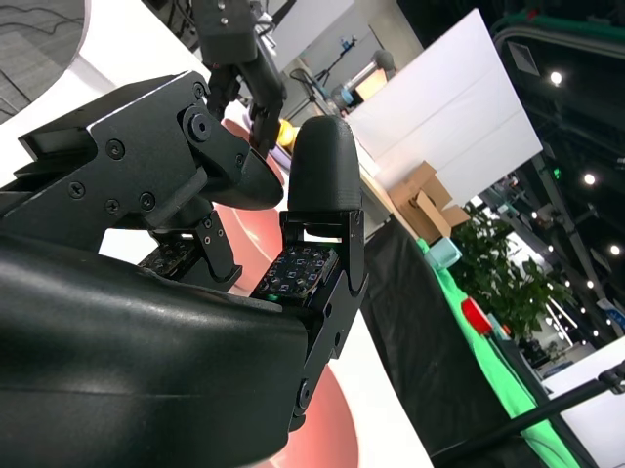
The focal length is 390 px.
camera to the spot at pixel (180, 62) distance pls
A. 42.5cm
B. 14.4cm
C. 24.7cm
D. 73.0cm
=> D.
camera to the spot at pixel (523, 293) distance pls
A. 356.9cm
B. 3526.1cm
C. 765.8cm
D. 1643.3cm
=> A.
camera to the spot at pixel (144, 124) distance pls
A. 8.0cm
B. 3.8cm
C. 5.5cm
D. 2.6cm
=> A.
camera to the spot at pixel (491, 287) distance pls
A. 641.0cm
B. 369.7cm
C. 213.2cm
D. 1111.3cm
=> B.
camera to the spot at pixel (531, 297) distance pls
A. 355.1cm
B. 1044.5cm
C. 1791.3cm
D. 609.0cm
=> A.
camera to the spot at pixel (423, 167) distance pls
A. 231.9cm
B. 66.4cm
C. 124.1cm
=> A.
